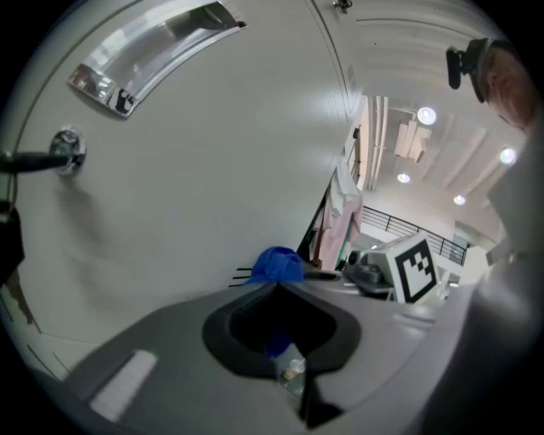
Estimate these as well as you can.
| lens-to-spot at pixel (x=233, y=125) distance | 7.1 cm. |
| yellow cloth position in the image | Yellow cloth not found. |
